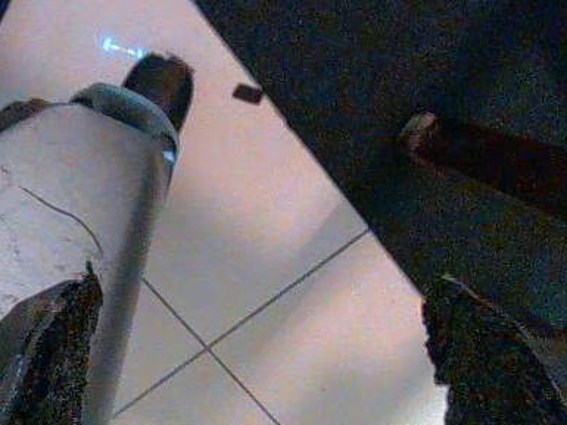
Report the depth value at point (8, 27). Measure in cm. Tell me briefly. The range from the camera to point (8, 27) is 56.2 cm.
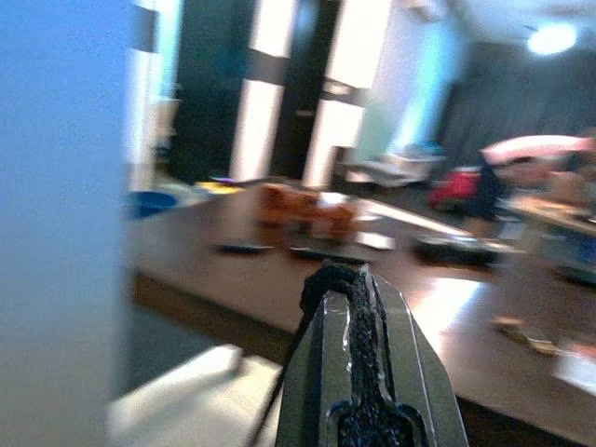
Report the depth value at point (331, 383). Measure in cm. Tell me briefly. The range from the camera to point (331, 383) is 7.0 cm.
